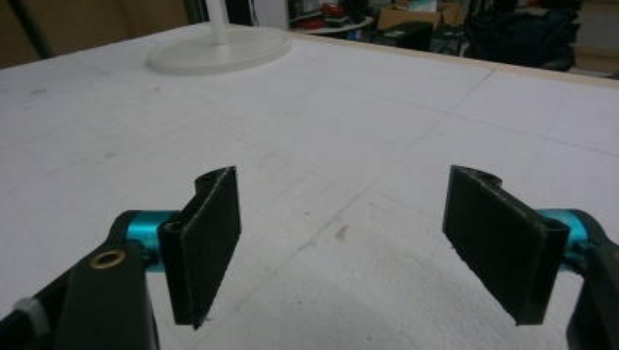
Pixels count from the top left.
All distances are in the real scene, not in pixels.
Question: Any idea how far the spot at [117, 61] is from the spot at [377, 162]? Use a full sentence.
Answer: Taking depth into account, the spot at [117, 61] and the spot at [377, 162] are 467 mm apart.

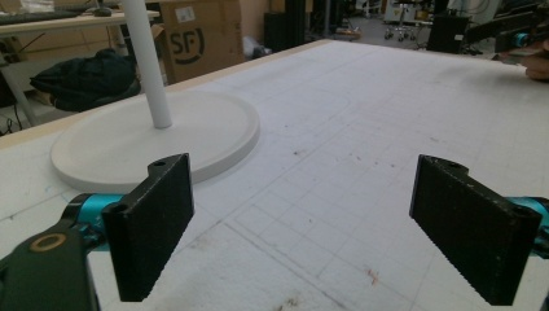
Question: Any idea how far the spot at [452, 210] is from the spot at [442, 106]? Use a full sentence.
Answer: Taking depth into account, the spot at [452, 210] and the spot at [442, 106] are 336 mm apart.

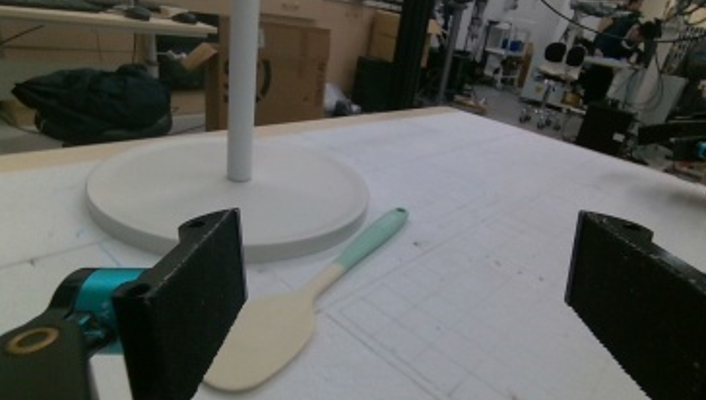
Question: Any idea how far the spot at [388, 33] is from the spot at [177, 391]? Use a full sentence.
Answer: Taking depth into account, the spot at [388, 33] and the spot at [177, 391] are 3676 mm apart.

